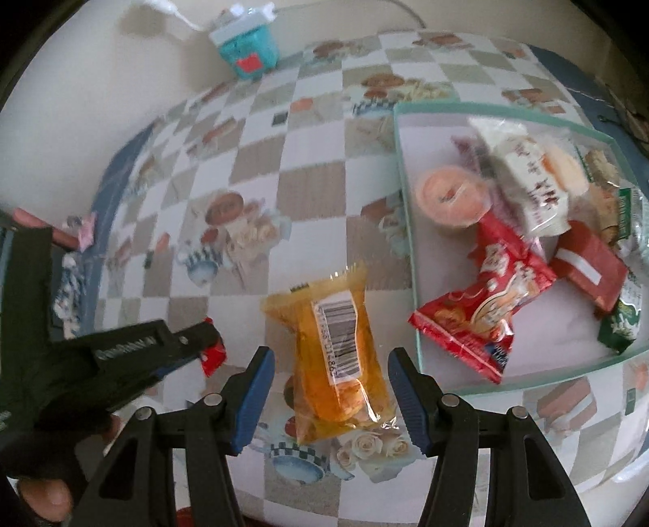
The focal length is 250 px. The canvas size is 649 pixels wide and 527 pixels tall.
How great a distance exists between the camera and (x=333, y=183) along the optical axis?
0.674 ft

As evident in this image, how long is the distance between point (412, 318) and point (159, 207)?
352mm

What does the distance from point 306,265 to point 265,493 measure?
0.204 m

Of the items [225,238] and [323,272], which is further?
[225,238]

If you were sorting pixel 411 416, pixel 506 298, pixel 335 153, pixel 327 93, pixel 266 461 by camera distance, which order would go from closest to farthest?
pixel 411 416
pixel 506 298
pixel 266 461
pixel 335 153
pixel 327 93

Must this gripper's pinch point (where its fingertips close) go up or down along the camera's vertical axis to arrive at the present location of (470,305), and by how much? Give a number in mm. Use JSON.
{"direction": "up", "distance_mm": 27}

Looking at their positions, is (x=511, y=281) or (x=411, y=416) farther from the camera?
(x=511, y=281)

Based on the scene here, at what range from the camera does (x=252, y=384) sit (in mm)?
86

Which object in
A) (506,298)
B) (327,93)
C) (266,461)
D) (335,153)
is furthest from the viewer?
(327,93)

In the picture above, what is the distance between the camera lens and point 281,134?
0.240m

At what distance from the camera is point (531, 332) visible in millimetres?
132

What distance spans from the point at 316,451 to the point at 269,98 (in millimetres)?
409

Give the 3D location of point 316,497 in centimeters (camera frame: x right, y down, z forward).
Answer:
(-1.0, 16.8, 14.5)

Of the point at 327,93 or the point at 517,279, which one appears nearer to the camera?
the point at 517,279

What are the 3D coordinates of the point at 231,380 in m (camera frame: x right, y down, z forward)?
(-0.038, 0.037, 0.087)

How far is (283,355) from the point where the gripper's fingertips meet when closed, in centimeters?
6.9

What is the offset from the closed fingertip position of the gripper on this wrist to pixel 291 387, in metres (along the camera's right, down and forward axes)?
(-0.030, 0.041, 0.048)

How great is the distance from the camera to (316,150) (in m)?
0.220

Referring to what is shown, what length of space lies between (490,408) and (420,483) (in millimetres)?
74

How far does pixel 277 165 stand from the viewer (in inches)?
9.06

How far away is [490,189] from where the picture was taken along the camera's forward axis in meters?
0.127

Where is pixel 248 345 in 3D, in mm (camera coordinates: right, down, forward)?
(-67, 50, 195)

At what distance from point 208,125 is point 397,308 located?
15.05 inches

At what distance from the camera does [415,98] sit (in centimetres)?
20.3

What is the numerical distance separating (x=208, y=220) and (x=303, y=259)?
0.425 feet

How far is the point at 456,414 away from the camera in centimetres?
6.5

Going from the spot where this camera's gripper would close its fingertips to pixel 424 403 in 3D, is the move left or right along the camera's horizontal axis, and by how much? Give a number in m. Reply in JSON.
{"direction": "right", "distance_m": 0.031}
